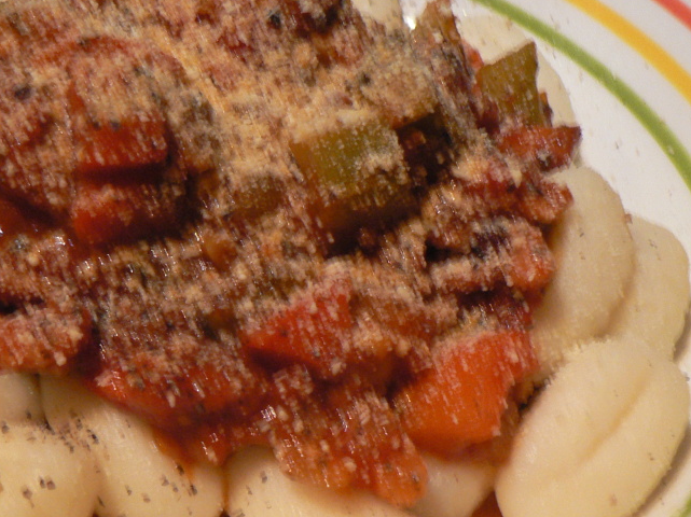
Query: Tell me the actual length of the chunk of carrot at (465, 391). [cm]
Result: 2.4
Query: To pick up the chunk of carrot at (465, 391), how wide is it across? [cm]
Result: 1.5
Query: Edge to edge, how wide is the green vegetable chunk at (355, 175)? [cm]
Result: 1.7
